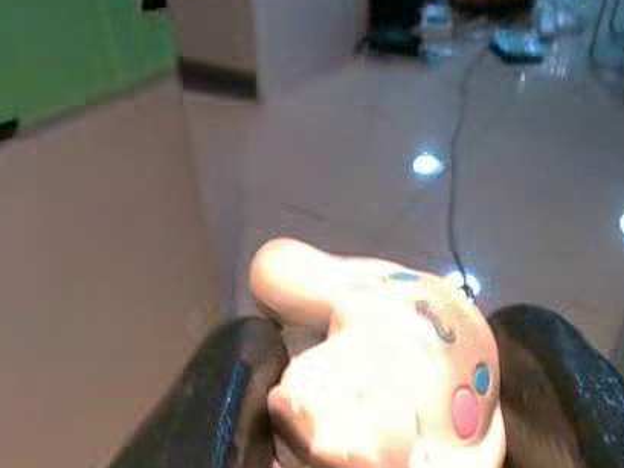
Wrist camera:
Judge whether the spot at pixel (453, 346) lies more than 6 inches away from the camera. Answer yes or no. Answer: No
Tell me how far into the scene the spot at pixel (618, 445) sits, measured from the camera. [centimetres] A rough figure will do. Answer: 6 centimetres
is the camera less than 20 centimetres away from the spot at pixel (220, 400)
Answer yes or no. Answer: Yes
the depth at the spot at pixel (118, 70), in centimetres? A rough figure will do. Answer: 62 centimetres
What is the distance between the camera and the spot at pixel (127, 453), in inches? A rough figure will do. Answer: 3 inches
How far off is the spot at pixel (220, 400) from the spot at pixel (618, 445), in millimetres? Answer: 44 millimetres
